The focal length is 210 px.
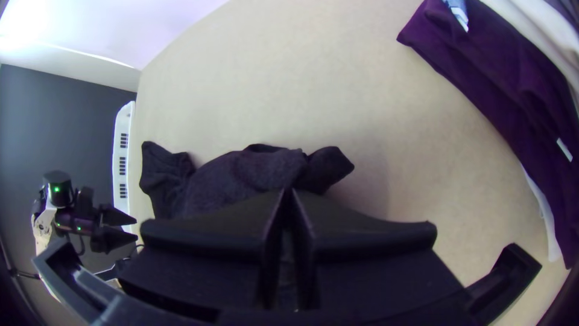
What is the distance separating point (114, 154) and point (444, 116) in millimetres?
1252

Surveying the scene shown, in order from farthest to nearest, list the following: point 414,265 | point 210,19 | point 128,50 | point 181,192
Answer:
point 128,50, point 210,19, point 181,192, point 414,265

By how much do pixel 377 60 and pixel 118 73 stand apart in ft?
4.687

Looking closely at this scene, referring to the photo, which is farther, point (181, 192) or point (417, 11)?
point (181, 192)

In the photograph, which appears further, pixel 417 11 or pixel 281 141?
pixel 281 141

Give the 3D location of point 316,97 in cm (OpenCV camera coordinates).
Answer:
(3.0, -4.5, 22.5)

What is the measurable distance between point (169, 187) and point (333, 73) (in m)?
0.371

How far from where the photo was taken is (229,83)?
1.009ft

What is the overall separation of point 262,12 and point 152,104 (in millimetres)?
418

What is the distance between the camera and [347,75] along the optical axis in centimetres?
20.8

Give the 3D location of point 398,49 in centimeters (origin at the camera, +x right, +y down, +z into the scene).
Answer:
(11.2, -9.2, 17.9)

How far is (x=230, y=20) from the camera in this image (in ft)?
1.097

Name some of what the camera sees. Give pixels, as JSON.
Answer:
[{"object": "dark purple folded garment", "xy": [512, 102]}]

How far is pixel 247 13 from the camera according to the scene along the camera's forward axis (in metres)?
0.311

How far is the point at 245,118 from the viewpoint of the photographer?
0.916 feet

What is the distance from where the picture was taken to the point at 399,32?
0.178 m

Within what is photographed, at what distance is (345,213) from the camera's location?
6.1cm

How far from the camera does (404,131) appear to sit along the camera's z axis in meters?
0.172
